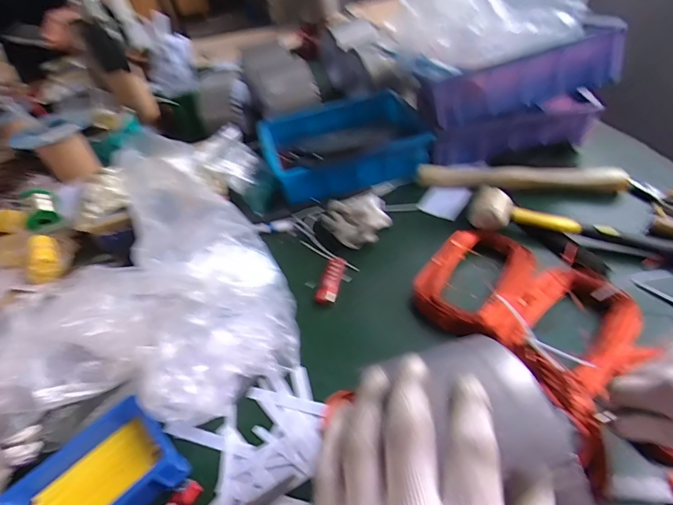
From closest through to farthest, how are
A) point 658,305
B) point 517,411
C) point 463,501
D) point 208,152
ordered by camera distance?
point 463,501 < point 517,411 < point 658,305 < point 208,152

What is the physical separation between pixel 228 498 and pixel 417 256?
15.13 inches

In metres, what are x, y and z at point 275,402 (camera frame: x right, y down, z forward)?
(-0.071, 0.177, 0.450)

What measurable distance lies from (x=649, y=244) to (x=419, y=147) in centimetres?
37.2

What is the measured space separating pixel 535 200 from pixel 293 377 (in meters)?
0.556

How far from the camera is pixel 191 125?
0.842 meters

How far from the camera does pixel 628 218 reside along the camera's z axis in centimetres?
62.7

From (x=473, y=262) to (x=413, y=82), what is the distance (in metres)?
0.431

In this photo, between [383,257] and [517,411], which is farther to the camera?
[383,257]

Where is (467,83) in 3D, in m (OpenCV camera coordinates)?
(0.217, -0.279, 0.634)

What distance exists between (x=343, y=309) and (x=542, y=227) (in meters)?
0.333

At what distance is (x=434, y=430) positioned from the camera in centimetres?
16.1

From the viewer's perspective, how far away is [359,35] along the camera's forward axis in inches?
35.37

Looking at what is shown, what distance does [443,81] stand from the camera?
24.49 inches

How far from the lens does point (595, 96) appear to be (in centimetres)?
66.7

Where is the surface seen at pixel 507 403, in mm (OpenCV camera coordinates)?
(100, 88, 223)

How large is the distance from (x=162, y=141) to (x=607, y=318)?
64.6 cm

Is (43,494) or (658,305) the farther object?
(658,305)

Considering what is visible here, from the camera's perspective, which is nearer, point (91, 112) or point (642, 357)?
point (642, 357)

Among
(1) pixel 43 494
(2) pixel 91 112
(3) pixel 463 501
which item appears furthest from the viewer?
(2) pixel 91 112

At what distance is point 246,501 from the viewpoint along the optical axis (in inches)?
15.02

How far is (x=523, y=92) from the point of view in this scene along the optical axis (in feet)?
2.073

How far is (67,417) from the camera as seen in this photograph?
0.469m
